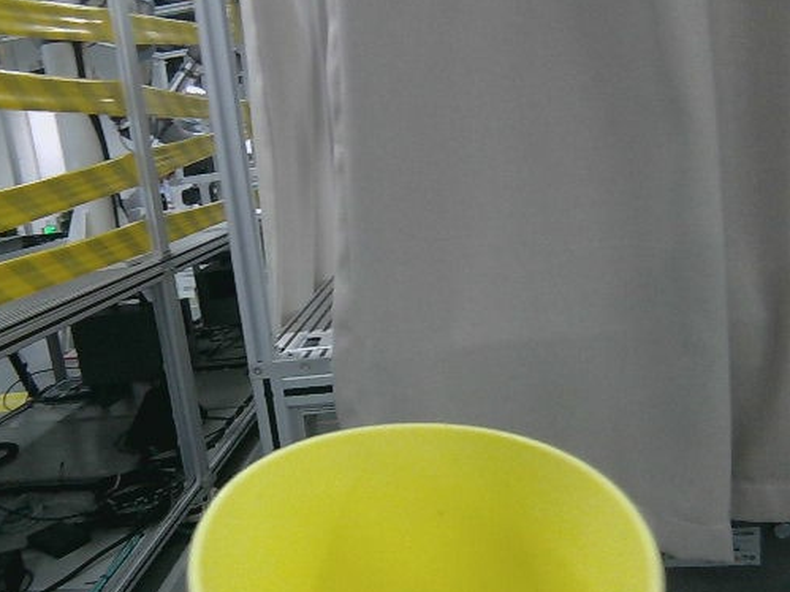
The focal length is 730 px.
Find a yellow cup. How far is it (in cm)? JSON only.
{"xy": [338, 575], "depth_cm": 15.2}
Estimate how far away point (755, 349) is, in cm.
80.2
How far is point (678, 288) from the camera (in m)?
0.753
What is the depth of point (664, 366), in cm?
77.8
